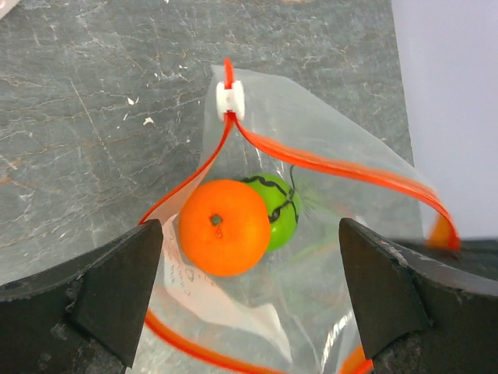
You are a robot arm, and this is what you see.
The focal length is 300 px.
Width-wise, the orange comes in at 8 centimeters.
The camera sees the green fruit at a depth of 30 centimeters.
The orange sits 25 centimeters from the camera.
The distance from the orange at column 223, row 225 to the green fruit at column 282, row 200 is 8 centimeters.
